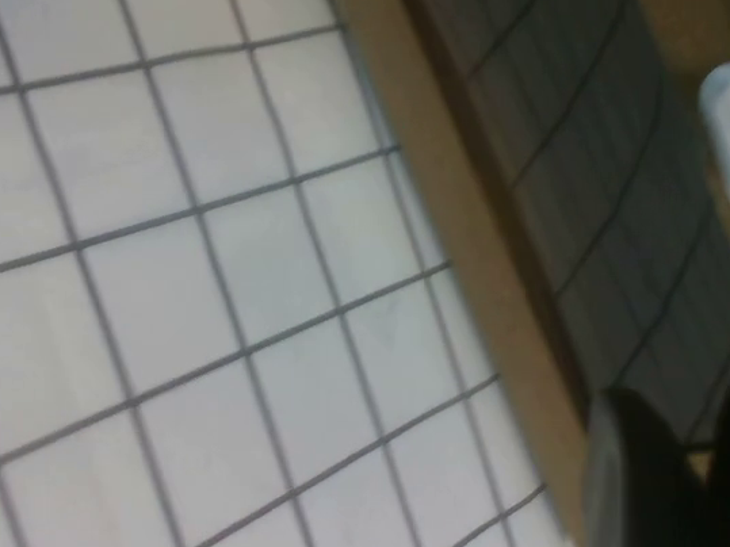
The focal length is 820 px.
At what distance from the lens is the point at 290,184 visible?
0.996 feet

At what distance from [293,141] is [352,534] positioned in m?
0.145

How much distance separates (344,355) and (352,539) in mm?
65

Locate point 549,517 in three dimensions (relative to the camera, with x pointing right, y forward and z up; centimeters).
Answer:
(7.6, 33.9, -10.2)

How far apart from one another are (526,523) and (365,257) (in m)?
0.128

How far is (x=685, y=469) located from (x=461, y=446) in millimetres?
253

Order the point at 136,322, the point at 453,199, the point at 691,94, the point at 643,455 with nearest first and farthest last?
1. the point at 643,455
2. the point at 691,94
3. the point at 136,322
4. the point at 453,199

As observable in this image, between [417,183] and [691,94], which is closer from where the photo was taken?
[691,94]

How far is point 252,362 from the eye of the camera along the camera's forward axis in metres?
0.280

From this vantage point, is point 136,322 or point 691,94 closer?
point 691,94

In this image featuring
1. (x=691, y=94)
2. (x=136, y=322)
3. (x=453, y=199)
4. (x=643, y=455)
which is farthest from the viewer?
(x=453, y=199)

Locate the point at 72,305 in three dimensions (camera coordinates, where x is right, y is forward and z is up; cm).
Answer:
(-8.9, 25.2, -1.0)

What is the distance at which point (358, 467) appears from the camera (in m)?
0.294

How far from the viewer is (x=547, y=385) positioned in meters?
0.310

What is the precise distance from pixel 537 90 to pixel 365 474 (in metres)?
0.147

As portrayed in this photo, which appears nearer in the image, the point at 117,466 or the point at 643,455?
the point at 643,455

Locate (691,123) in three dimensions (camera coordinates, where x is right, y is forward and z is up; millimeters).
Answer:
(91, 231, 42)

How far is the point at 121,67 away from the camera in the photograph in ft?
0.911

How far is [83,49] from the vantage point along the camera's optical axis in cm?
27.2

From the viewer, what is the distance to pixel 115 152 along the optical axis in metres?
0.270

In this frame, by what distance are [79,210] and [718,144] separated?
0.189m

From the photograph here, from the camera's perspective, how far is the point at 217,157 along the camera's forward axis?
0.290 meters

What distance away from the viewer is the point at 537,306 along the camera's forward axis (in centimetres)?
30.2
